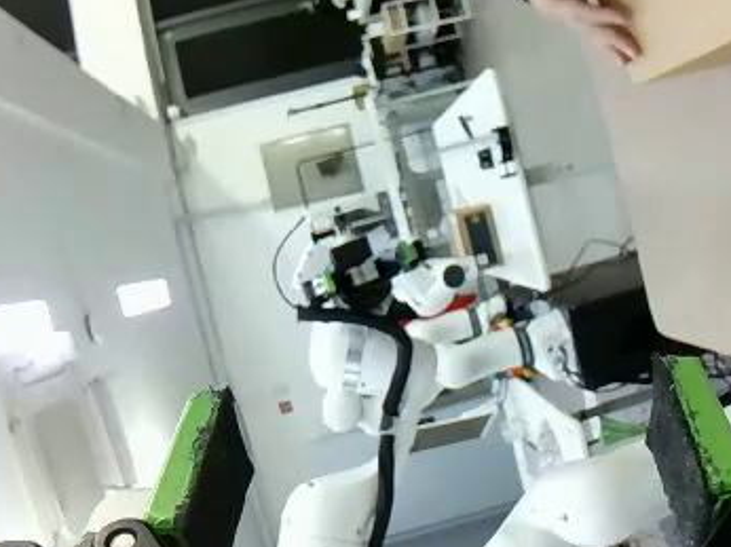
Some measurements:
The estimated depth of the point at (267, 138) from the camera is 5.32 metres.
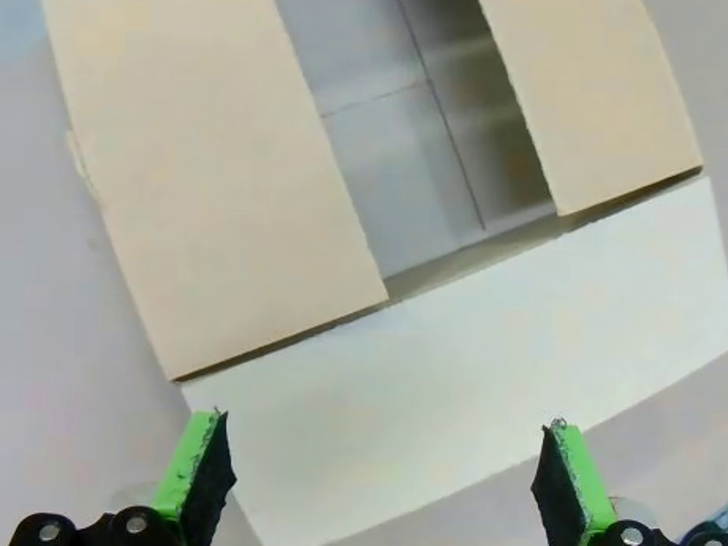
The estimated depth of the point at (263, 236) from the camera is 0.28 metres.
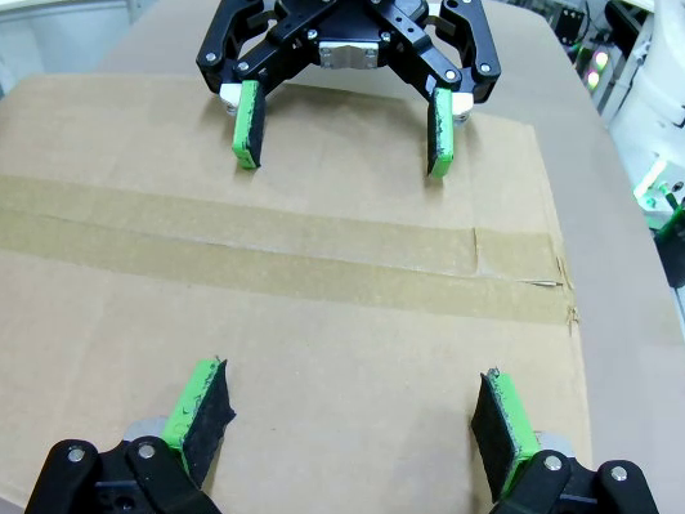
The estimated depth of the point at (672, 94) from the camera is 0.47 metres.
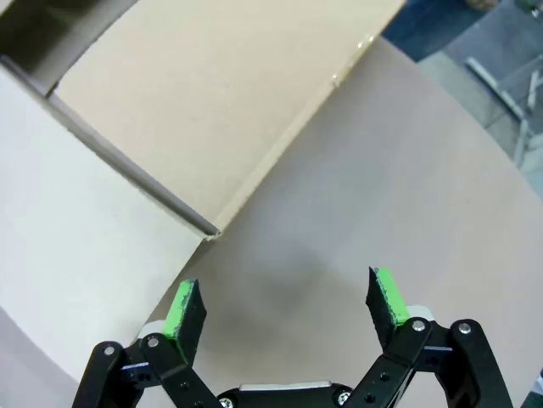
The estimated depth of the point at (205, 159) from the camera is 0.14 metres.
